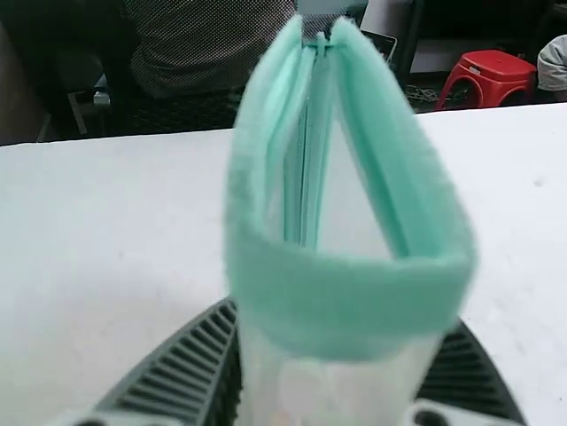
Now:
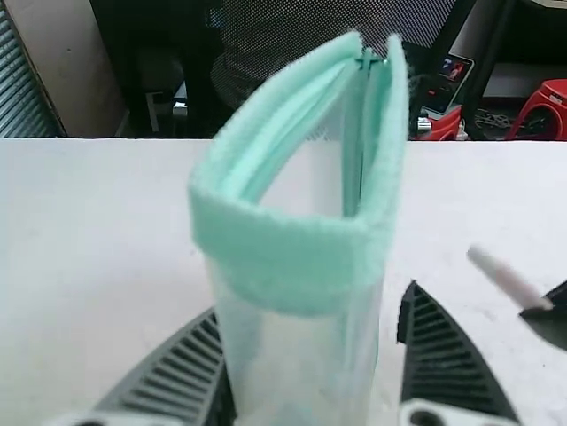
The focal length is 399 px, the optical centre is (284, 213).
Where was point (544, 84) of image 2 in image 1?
[463, 57]
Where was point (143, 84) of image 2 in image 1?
[61, 84]
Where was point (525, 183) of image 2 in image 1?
[444, 148]
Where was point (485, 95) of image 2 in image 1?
[411, 71]
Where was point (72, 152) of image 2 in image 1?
out of view
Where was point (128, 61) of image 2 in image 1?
[42, 60]
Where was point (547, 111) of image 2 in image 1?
[469, 82]
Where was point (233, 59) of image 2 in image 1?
[153, 48]
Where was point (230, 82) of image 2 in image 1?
[153, 73]
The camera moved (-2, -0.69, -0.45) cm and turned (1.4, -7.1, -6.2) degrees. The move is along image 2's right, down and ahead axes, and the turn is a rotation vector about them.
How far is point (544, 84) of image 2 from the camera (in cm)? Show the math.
In image 1: (463, 57)
Lens distortion: small
Corrected for the turn = (463, 57) rotated by (-1.4, 7.1, 6.2) degrees = (541, 82)
Parallax in x = 541 - 544 = -3 px, too small to triangulate
Estimated depth: about 193.9 cm
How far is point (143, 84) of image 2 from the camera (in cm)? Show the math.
In image 1: (61, 84)
Lens distortion: small
Corrected for the turn = (61, 84) rotated by (-1.4, 7.1, 6.2) degrees = (137, 82)
Parallax in x = 137 - 143 = -6 px, too small to triangulate
Estimated depth: about 161.7 cm
